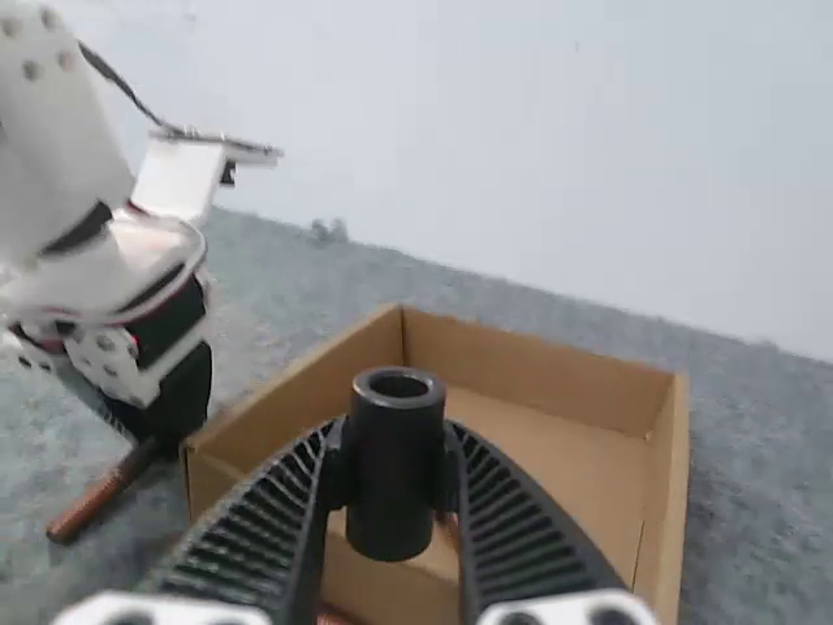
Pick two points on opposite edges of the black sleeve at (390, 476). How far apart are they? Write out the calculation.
True span ≈ 3.9 cm
Opposite edges: (390, 561), (392, 366)
Apparent span = sqrt((392 - 390)^2 + (561 - 366)^2) = 195 px
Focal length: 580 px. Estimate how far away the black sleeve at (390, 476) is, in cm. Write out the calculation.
Depth = focal length * true span / apparent span = 580 * 3.9 / 195 = 11.6 cm
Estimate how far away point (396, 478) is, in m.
0.11
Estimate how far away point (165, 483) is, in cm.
23.7
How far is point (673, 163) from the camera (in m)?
0.39
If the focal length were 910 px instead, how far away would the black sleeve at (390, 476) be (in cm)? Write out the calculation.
Depth = focal length * true span / apparent span = 910 * 3.9 / 195 = 18.2 cm
